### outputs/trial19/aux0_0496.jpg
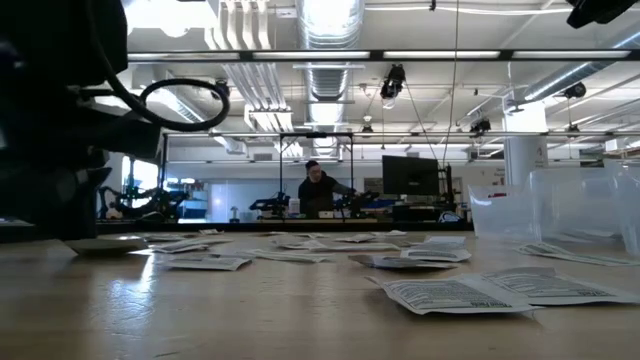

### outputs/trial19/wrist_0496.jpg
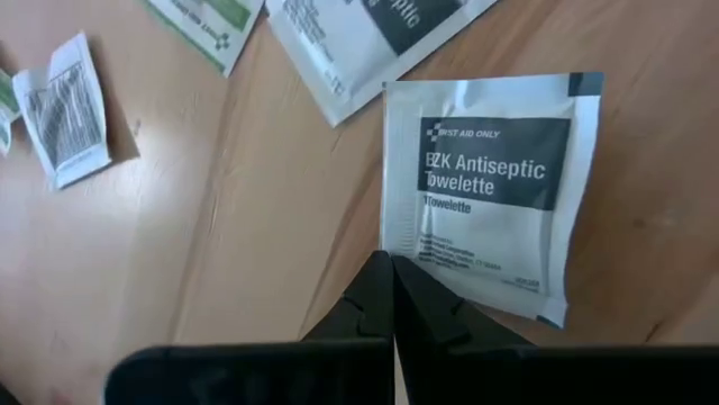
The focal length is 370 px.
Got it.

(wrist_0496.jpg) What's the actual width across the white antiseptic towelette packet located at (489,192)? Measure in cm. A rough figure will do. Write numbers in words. five centimetres
